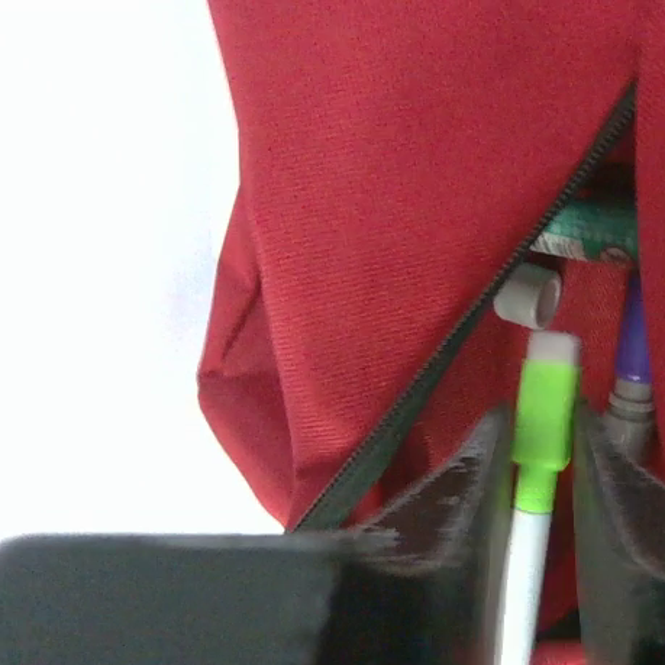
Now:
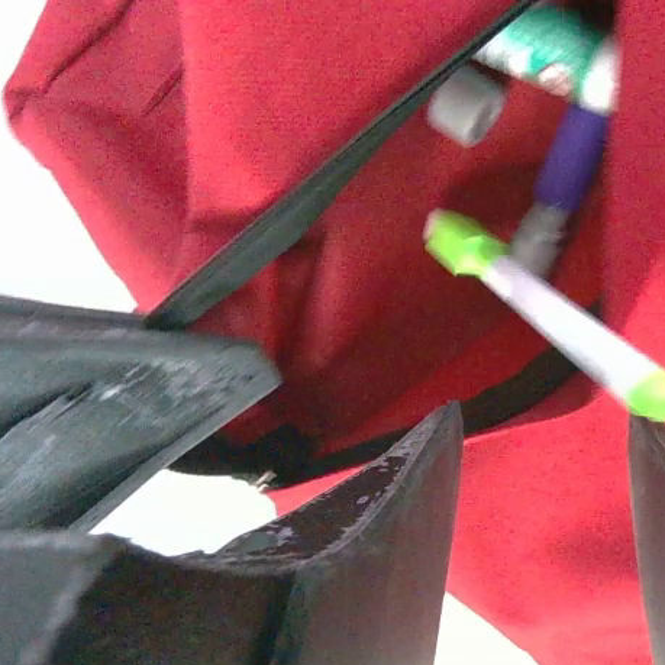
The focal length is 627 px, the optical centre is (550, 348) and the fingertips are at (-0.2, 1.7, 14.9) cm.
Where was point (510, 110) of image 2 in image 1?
[574, 288]
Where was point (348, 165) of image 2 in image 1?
[416, 400]
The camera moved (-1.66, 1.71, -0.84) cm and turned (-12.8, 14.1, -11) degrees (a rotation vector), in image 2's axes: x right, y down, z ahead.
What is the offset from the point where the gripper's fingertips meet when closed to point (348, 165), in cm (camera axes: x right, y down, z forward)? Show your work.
Match in image 1: (416, 400)
Lens distortion: small
With the camera's turn undone = (416, 400) rotated by (12.8, -14.1, 11) degrees = (245, 212)
Shift in x = 245 - 348 = -103 px
Pixels from centre = 245 - 550 = -305 px
Depth = (focal length * move right - pixels from centre * move ahead) / shift = (627 * (-1.66) - (-305) * (-0.84)) / (-103) = (-1040.82 - 256.2) / (-103) = -1297.02 / (-103) = 12.6 cm
Right of the camera = (x - centre x) * depth / focal length = (348 - 550) * 12.6 / 627 = -4.1 cm
Down from the camera = (y - centre y) * depth / focal length = (165 - 348) * 12.6 / 627 = -3.7 cm
From the fingertips = (right, down, depth) - fingertips = (-4.1, -3.7, 12.6) - (-0.2, 1.7, 14.9) = (-3.9, -5.4, -2.3) cm
Is that point where the fingertips would close? no
